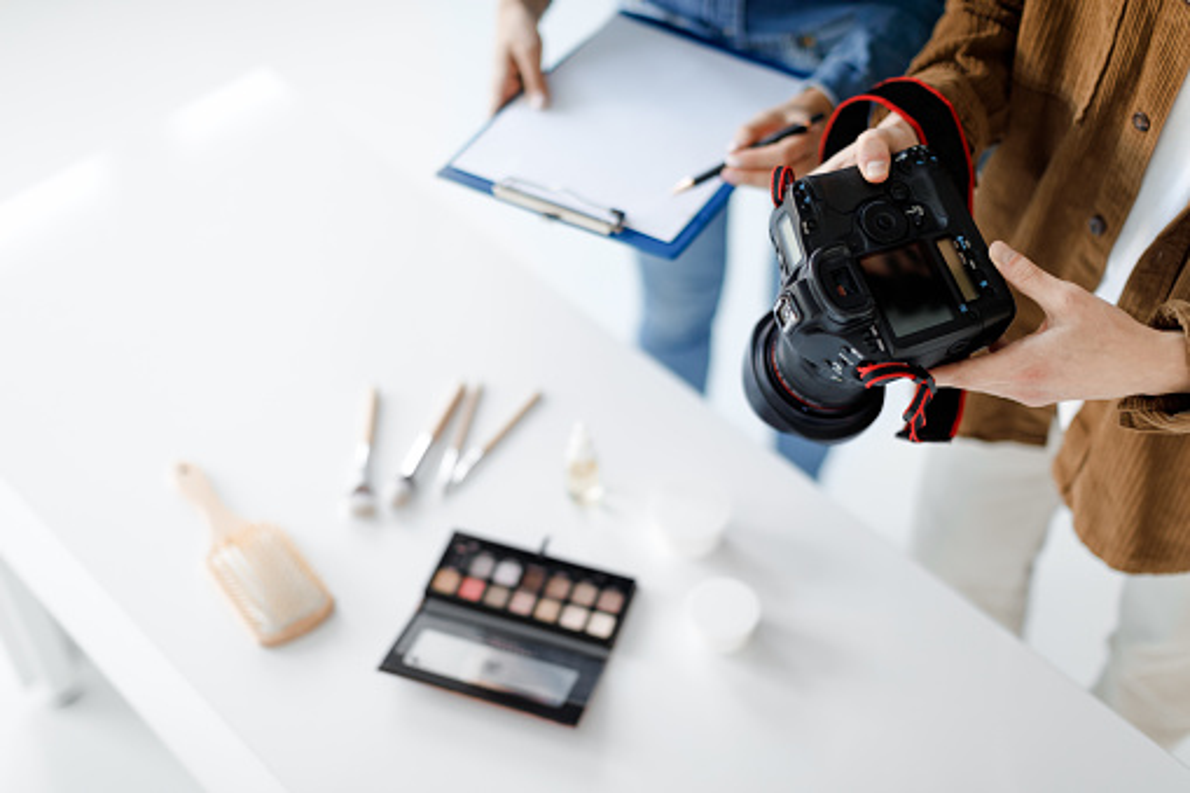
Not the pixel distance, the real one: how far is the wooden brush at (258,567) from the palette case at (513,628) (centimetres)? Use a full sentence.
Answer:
The direct distance between the wooden brush at (258,567) and the palette case at (513,628) works out to 19.6 cm.
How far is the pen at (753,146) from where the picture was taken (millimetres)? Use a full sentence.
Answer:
In camera coordinates, the pen at (753,146) has a depth of 1480 mm.
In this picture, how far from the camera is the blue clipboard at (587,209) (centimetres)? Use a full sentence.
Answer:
The blue clipboard at (587,209) has a depth from the camera of 147.7 cm.
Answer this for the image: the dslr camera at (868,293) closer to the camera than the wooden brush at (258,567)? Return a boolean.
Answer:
true
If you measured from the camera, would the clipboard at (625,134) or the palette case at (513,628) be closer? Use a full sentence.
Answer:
Between the clipboard at (625,134) and the palette case at (513,628), the one that comes first in depth is the palette case.
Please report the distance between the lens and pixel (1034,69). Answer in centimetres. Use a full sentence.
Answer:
Along the camera's viewing axis, pixel (1034,69) is 135.7 cm out.
